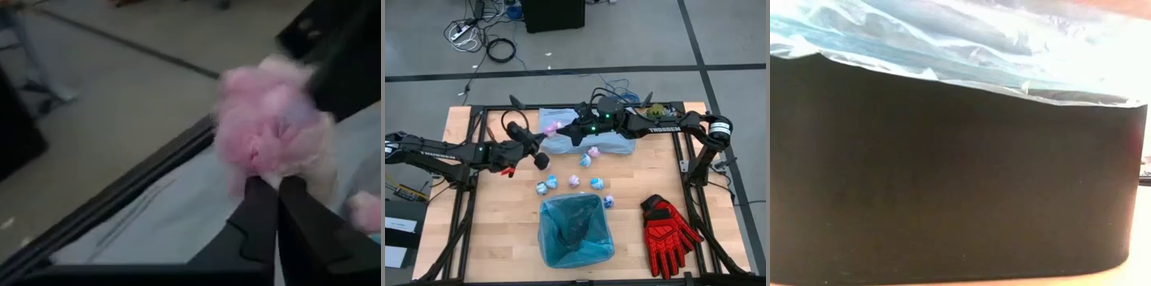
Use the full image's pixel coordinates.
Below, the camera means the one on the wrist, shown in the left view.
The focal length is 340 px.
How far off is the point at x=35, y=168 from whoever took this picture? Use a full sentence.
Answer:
The estimated depth of the point at x=35, y=168 from the camera is 2116 mm.
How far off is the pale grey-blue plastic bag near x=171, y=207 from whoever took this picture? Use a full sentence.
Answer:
The estimated depth of the pale grey-blue plastic bag near x=171, y=207 from the camera is 401 mm.
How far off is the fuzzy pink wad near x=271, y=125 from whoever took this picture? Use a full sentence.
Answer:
The estimated depth of the fuzzy pink wad near x=271, y=125 from the camera is 116 mm.
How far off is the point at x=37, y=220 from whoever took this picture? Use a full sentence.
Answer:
The estimated depth of the point at x=37, y=220 from the camera is 1804 mm.
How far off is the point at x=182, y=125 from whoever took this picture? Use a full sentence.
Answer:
The estimated depth of the point at x=182, y=125 from the camera is 2143 mm.
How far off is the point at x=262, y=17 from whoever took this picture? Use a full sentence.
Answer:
The estimated depth of the point at x=262, y=17 from the camera is 3145 mm.
